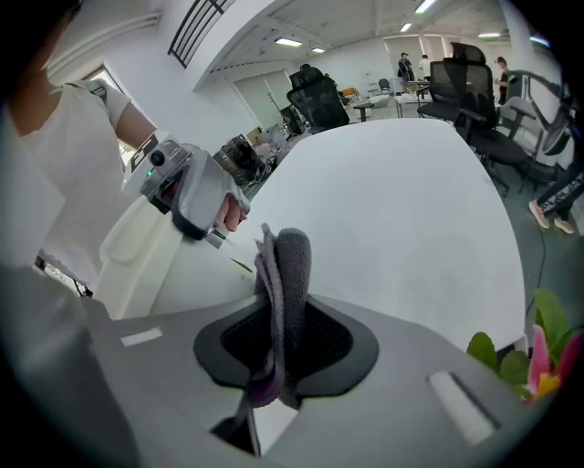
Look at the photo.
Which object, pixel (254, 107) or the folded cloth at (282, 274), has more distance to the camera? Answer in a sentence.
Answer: From the camera's viewpoint, the farther of pixel (254, 107) and the folded cloth at (282, 274) is pixel (254, 107).
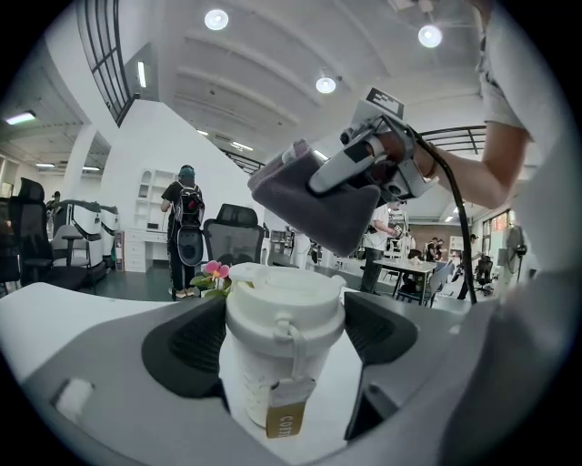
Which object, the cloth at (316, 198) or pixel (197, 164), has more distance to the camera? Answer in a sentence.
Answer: From the camera's viewpoint, the farther of the cloth at (316, 198) and pixel (197, 164) is pixel (197, 164).
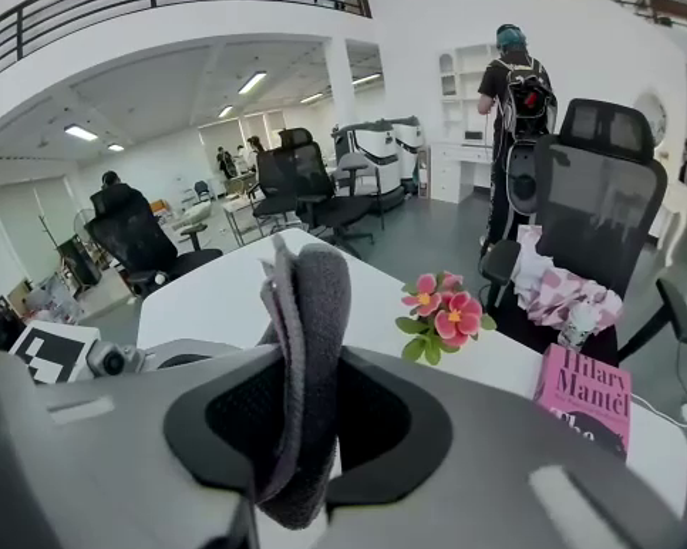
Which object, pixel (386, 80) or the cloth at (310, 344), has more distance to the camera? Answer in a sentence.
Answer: From the camera's viewpoint, the farther of pixel (386, 80) and the cloth at (310, 344) is pixel (386, 80).
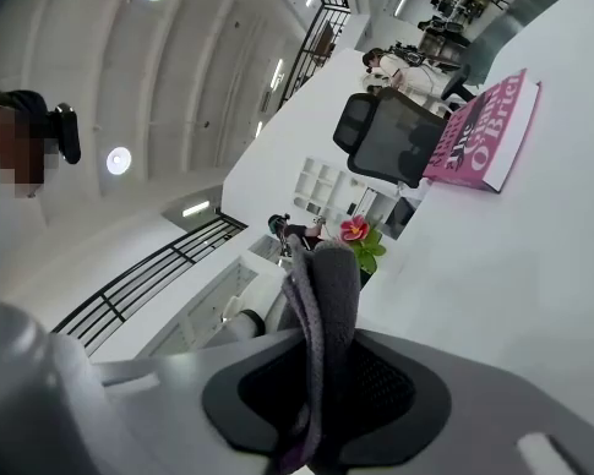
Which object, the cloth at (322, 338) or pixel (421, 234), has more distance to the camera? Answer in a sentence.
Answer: From the camera's viewpoint, the farther of the cloth at (322, 338) and pixel (421, 234) is pixel (421, 234).
